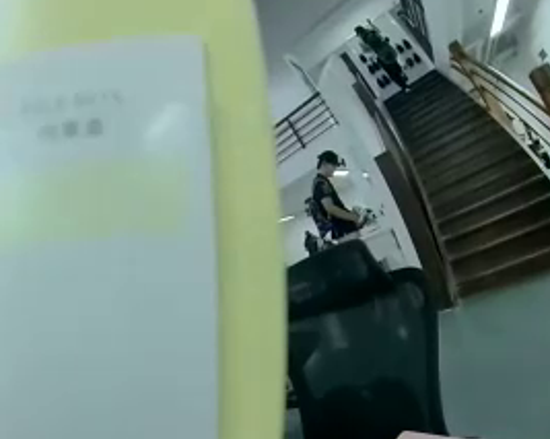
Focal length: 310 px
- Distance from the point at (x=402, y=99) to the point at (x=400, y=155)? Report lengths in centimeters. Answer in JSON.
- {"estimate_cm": 171.1}
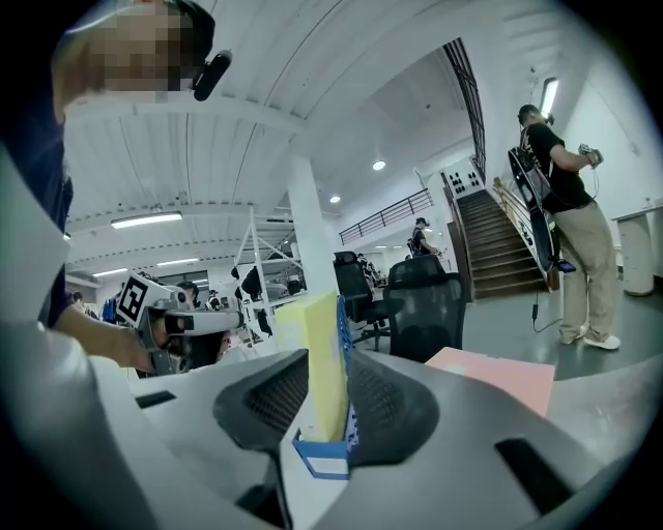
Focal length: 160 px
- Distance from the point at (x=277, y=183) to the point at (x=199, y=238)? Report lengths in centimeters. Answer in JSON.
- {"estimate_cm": 281.2}
